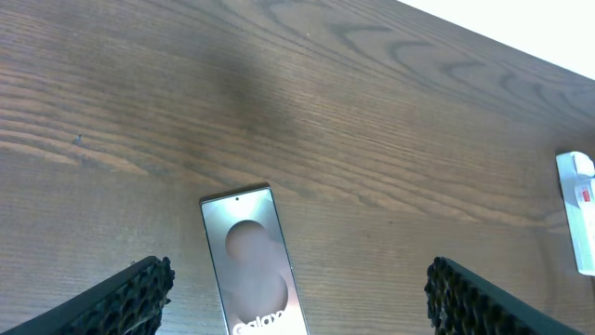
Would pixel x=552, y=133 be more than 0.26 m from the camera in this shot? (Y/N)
Y
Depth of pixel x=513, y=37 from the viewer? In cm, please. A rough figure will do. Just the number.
57
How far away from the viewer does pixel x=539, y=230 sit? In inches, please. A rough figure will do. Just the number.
19
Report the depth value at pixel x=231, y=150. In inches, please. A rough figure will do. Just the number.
13
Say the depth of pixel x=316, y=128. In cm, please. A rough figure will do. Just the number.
38
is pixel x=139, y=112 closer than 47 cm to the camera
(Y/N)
Y
